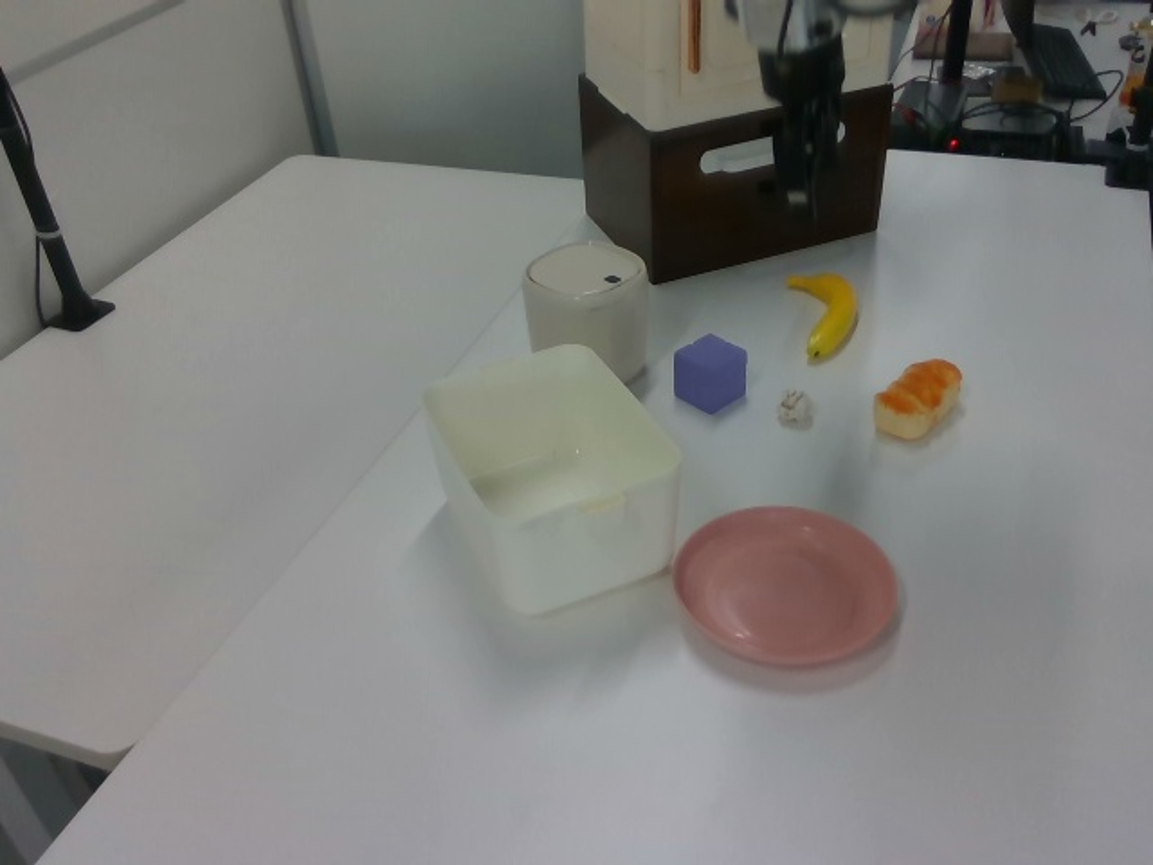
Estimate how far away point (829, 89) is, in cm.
98.5
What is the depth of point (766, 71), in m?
0.989
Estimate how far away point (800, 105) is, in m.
0.991
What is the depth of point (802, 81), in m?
0.975
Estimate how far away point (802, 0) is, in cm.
92.1
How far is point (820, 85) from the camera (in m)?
0.980
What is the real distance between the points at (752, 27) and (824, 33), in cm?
6.5
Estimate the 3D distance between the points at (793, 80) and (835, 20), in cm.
6.0
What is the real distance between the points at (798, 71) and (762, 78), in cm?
4.2
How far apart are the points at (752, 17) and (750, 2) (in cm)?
1.3
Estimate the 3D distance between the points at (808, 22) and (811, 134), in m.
0.113
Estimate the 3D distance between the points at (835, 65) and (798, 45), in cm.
4.9
